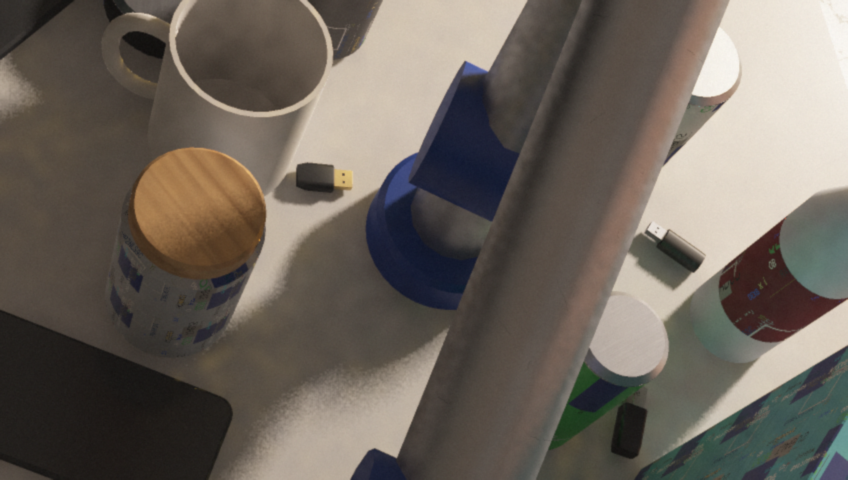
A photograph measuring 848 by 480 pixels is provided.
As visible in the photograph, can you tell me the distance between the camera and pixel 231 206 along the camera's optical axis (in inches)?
26.76

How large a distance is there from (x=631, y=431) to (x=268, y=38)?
1.055 ft

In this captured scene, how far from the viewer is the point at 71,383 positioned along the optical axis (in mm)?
744

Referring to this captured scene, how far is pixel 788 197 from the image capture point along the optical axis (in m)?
0.947

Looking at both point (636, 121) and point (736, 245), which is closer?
point (636, 121)

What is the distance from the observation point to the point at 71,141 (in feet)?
2.661

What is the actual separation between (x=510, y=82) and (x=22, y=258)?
0.298 m

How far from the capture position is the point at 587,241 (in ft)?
1.763

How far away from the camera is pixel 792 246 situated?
772 mm

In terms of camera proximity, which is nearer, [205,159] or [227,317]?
[205,159]

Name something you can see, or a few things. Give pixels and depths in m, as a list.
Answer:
- USB stick (322, 178): 0.838 m
- plug (676, 247): 0.889 m

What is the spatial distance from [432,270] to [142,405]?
7.27 inches

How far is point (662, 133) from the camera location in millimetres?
545

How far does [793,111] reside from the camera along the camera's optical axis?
3.215 ft

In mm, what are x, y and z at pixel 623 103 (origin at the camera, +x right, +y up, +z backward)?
(79, 54, -536)

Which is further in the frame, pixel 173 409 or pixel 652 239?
pixel 652 239

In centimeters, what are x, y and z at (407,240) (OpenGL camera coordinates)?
(-1.0, 0.0, -80.8)

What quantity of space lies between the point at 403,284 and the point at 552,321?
28.7 centimetres
